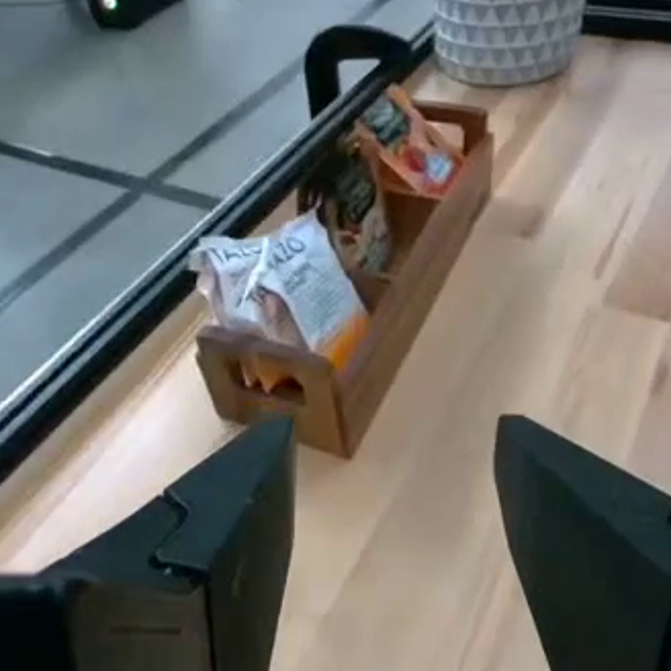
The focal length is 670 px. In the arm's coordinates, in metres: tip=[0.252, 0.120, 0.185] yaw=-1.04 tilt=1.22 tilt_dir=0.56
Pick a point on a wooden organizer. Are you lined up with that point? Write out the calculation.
Wooden organizer: at (375, 348)
Spot straight below the gripper: below the picture
Offset right in the picture ~ -0.011 m
Offset up in the picture ~ 0.172 m
Picture right, in the arm's axes = (cos(yaw), sin(yaw)) = (cos(-1.04), sin(-1.04)) = (0.506, -0.862)
Picture up, in the arm's axes = (-sin(yaw), cos(yaw)) = (0.862, 0.506)
Move = offset right * picture right + offset up * picture up = -0.011 * (0.506, -0.862) + 0.172 * (0.862, 0.506) = (0.143, 0.097) m
New position = tip + move = (0.252, 0.120) + (0.143, 0.097) = (0.395, 0.217) m
Distance to move = sqrt(0.143**2 + 0.097**2) = 0.173 m
Lined up (within 0.02 m)? 0.173 >= 0.02, so no
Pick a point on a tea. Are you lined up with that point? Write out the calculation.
Tea: at (283, 285)
Spot straight below the gripper: below the picture
Offset right in the picture ~ -0.051 m
Offset up in the picture ~ 0.183 m
Picture right, in the arm's axes = (cos(yaw), sin(yaw)) = (cos(-1.04), sin(-1.04)) = (0.506, -0.862)
Picture up, in the arm's axes = (-sin(yaw), cos(yaw)) = (0.862, 0.506)
Move = offset right * picture right + offset up * picture up = -0.051 * (0.506, -0.862) + 0.183 * (0.862, 0.506) = (0.132, 0.137) m
New position = tip + move = (0.252, 0.120) + (0.132, 0.137) = (0.384, 0.257) m
Distance to move = sqrt(0.132**2 + 0.137**2) = 0.190 m
Lined up (within 0.02 m)? 0.190 >= 0.02, so no
